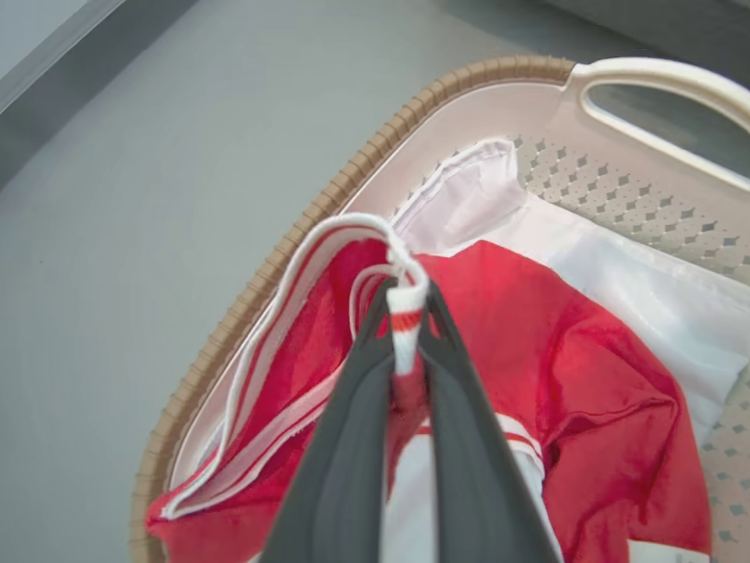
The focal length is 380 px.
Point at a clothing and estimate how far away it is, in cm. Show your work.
Location: (698, 315)
Opposite edges: (421, 187), (740, 371)
Apparent size = sqrt((740 - 421)^2 + (371 - 187)^2) = 368 px
Physical size ≈ 21.2 cm
Depth = focal length * physical size / apparent size = 380 * 21.2 / 368 = 21.9 cm
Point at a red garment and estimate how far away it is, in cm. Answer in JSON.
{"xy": [580, 385], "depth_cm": 19.3}
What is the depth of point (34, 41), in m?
0.349
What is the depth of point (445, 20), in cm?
41.8
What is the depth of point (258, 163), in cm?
38.8
